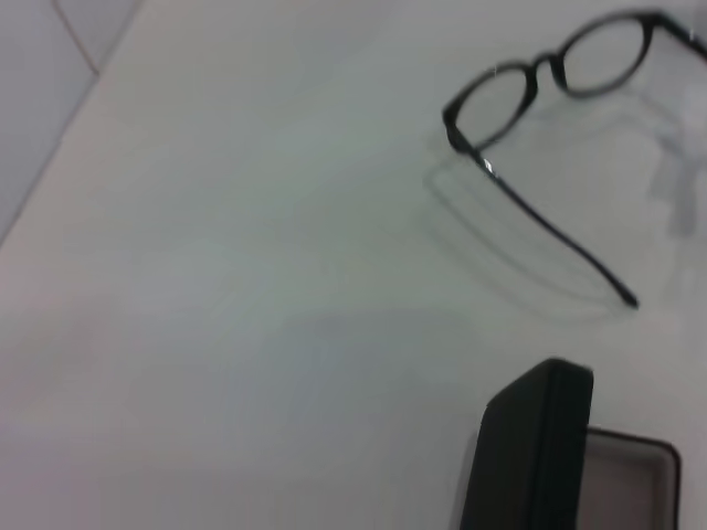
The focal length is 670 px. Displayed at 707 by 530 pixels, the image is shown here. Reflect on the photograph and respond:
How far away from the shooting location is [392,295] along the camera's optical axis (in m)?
0.372

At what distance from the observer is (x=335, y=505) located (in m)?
0.312

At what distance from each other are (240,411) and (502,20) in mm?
337

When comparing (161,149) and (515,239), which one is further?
(161,149)

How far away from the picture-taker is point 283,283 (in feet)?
1.288

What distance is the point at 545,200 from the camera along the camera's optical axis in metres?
0.389

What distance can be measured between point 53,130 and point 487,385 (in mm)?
364

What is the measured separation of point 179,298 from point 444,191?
0.563ft

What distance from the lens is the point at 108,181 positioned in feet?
1.548

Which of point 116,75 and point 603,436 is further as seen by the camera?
point 116,75

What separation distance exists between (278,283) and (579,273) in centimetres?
16.6

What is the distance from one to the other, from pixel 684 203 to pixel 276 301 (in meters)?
0.230

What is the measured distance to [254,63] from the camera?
520 millimetres

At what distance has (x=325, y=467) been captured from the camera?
0.323 meters

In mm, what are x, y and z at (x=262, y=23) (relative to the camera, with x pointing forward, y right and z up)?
(550, -68, 200)

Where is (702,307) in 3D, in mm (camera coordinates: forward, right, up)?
(332, 173, -19)

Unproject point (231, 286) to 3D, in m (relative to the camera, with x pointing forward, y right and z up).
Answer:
(0.398, -0.068, -0.010)

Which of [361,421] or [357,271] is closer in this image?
[361,421]

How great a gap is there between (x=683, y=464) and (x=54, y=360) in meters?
0.331

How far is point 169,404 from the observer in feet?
1.184

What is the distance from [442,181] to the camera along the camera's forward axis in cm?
41.3

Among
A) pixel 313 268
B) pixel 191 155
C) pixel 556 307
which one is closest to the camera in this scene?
pixel 556 307

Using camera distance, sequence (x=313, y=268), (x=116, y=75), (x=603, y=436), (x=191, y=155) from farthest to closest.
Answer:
(x=116, y=75) → (x=191, y=155) → (x=313, y=268) → (x=603, y=436)
